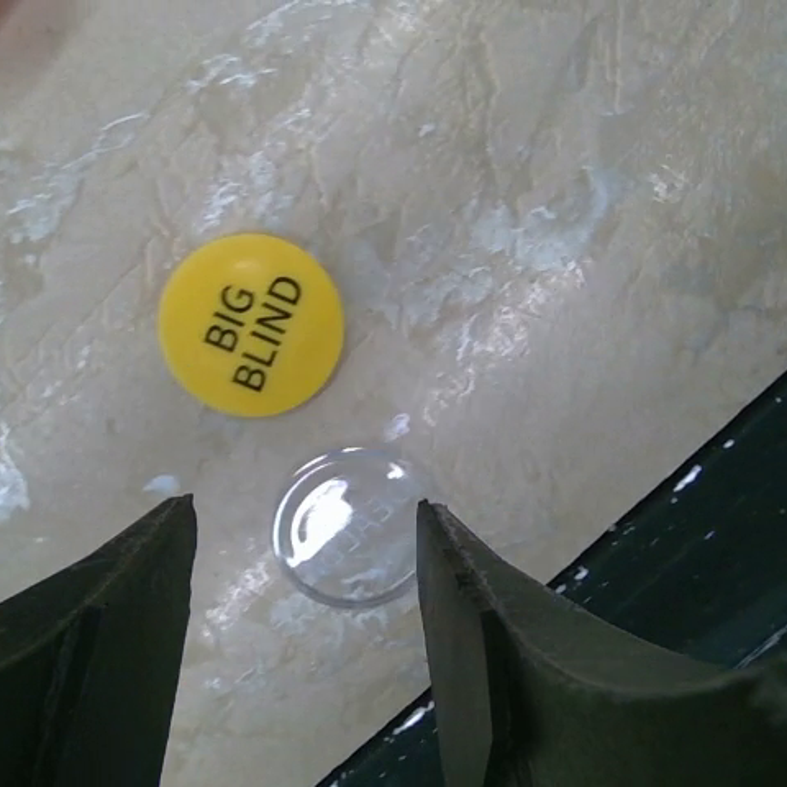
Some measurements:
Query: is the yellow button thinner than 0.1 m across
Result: yes
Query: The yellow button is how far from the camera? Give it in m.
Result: 0.190 m
